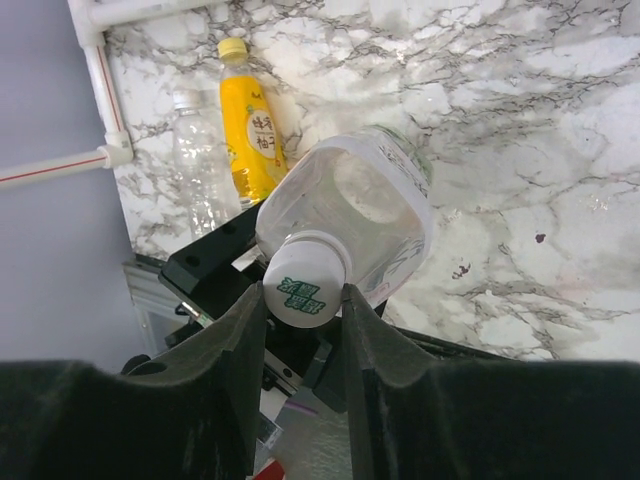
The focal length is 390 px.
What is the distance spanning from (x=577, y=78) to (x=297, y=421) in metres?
0.600

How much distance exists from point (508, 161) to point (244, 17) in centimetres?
32.2

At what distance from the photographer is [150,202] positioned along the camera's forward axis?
2.127 feet

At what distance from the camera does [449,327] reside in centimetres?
44.2

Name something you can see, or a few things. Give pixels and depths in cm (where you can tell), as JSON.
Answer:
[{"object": "small clear bottle", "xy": [195, 166]}, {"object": "white cap", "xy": [303, 284], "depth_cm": 14.6}, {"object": "yellow bottle", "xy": [246, 120], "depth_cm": 41.3}]

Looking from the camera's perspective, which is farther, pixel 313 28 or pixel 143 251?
pixel 143 251

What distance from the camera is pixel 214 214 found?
0.575 metres

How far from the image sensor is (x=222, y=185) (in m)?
0.546

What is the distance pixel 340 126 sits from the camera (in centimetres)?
42.3

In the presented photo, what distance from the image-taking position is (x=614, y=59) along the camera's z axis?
0.289 meters

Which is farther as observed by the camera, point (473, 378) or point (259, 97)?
point (259, 97)

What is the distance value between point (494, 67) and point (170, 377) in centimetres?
35.7

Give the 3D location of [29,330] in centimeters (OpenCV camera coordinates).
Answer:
(-47.5, 14.2, 62.7)

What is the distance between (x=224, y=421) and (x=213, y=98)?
486 mm

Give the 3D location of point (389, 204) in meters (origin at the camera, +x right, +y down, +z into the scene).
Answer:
(0.032, -0.018, 0.188)

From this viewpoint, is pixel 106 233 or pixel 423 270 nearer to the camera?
pixel 423 270

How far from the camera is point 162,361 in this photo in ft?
0.259

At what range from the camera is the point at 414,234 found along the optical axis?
0.190 meters
